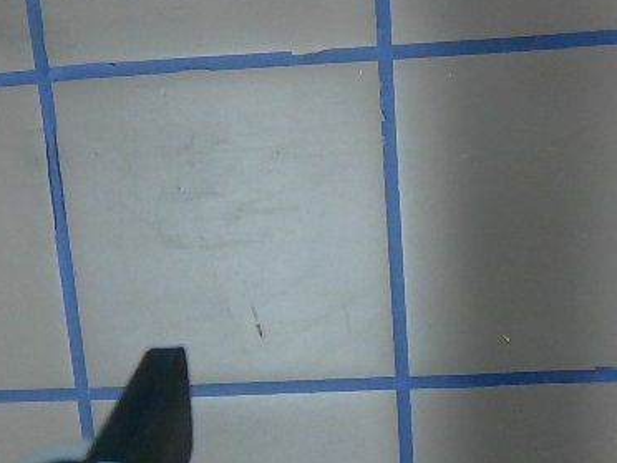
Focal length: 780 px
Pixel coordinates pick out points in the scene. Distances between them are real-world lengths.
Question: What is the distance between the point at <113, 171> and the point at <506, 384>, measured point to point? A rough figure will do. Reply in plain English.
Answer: The point at <113, 171> and the point at <506, 384> sit about 0.33 meters from each other.

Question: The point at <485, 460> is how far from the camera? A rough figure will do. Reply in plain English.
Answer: The point at <485, 460> has a depth from the camera of 0.59 meters.

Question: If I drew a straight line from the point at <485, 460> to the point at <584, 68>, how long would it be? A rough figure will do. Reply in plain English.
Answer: Taking depth into account, the point at <485, 460> and the point at <584, 68> are 0.30 meters apart.

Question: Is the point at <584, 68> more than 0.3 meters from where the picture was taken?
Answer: yes

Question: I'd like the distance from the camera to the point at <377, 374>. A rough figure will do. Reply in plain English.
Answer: The point at <377, 374> lies at roughly 0.58 meters from the camera.

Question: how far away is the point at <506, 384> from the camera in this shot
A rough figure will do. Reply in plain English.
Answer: Along the camera's viewing axis, the point at <506, 384> is 0.57 meters out.

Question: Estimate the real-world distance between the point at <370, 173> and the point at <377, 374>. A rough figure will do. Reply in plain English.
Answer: The vector from the point at <370, 173> to the point at <377, 374> has a length of 0.15 meters.

